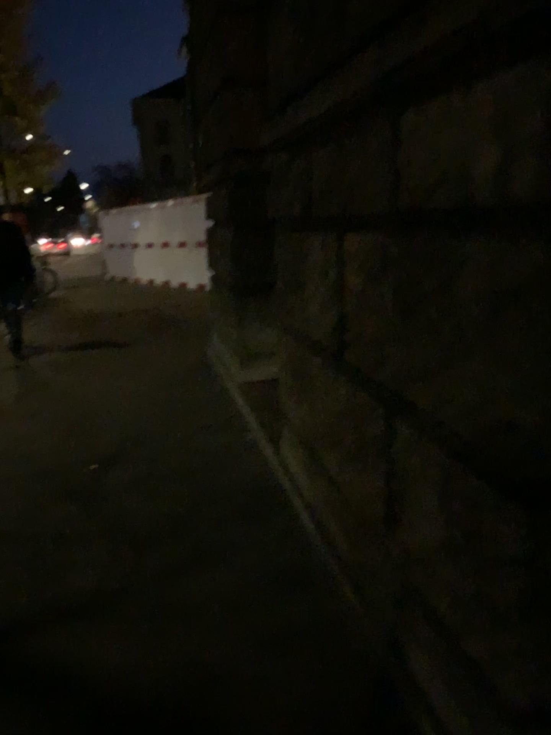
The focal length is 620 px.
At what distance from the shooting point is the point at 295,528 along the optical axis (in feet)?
9.12

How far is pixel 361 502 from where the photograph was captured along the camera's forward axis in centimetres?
219

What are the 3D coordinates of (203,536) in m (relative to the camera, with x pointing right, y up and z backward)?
(-0.31, -0.79, -2.74)

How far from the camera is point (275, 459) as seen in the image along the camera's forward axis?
352 cm

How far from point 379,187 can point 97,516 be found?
2.10 metres

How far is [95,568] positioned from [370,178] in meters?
1.87

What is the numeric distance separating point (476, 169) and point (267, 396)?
10.4ft

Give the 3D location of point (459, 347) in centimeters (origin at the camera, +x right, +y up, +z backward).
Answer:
(42, 3, -139)

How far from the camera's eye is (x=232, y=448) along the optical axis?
3.83 metres

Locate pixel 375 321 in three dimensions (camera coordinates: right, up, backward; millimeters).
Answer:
(314, 117, -1899)

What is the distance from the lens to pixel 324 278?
7.88 feet

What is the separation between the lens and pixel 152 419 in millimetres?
4523

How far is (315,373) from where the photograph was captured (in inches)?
104

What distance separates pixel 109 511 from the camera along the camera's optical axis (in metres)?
3.06

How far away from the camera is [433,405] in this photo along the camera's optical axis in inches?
61.5

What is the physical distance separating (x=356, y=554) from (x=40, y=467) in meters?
2.23
